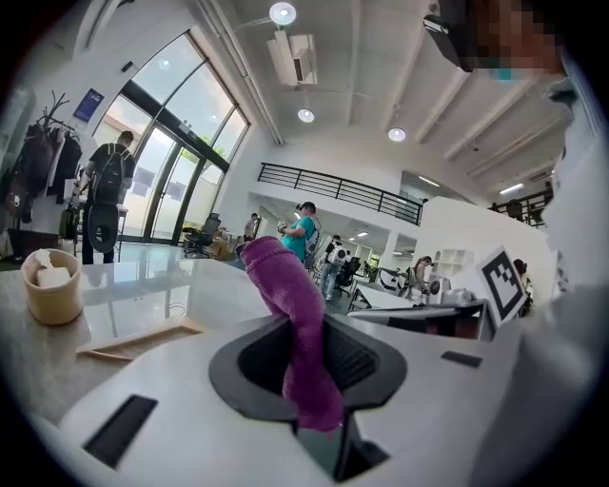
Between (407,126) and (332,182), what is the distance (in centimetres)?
393.2

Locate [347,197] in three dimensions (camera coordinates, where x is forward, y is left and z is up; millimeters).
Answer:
(4845, -1574, 1637)

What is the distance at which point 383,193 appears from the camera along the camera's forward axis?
15.350ft

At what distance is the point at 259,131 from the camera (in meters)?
4.40

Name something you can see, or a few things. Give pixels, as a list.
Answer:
- cloth (284,284)
- coat rack (48,132)

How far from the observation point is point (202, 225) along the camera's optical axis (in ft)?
12.62

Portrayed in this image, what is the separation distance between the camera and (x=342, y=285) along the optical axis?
12.611ft

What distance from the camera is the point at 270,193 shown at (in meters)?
5.05

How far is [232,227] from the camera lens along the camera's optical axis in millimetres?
4788

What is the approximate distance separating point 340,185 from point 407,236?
118.30 inches

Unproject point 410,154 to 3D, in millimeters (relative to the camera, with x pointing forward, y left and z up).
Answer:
(4512, -4379, 3642)

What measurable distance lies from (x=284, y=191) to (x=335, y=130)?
3416 millimetres

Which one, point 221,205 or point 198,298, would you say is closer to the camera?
point 198,298

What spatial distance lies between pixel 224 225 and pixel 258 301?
4.54 meters

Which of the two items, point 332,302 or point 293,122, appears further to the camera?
point 293,122

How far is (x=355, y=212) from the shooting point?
4669 millimetres

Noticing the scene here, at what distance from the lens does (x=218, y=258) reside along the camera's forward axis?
357.1cm

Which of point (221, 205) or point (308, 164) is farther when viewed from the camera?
point (308, 164)
